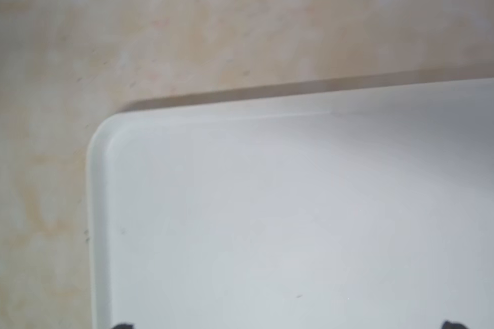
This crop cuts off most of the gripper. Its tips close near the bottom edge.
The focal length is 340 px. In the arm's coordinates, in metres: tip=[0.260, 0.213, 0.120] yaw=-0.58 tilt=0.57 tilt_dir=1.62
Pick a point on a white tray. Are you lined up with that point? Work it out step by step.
White tray: pixel (336, 184)
Spot straight below the gripper: (370, 220)
Error right in the image ≈ -0.019 m
Error up in the image ≈ 0.018 m
Image right, in the arm's axes = (cos(yaw), sin(yaw)) = (cos(-0.58), sin(-0.58)) = (0.836, -0.548)
Image up, in the arm's axes = (-sin(yaw), cos(yaw)) = (0.548, 0.836)
Move = error right × image right + error up × image up = -0.019 × (0.836, -0.548) + 0.018 × (0.548, 0.836) = (-0.006, 0.025) m
Goal = tip + move = (0.260, 0.213) + (-0.006, 0.025) = (0.254, 0.238) m
Length of the move = √((-0.006)² + 0.025²) = 0.026 m
Lined up (within 0.02 m)? 0.026 ≥ 0.02, so no
